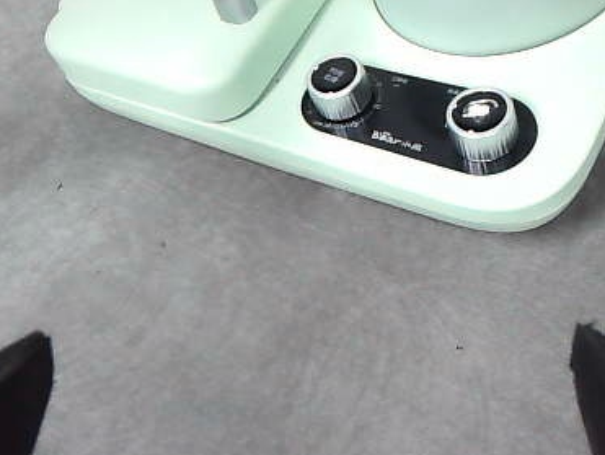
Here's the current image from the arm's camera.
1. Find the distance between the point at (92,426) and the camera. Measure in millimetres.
approx. 421 mm
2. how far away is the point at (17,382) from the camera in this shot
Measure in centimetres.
approx. 11.2 cm
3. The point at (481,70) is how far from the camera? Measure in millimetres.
approx. 390 mm
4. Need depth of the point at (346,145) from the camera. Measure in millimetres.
approx. 394 mm
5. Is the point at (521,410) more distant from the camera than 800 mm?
no
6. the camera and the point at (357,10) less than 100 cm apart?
yes
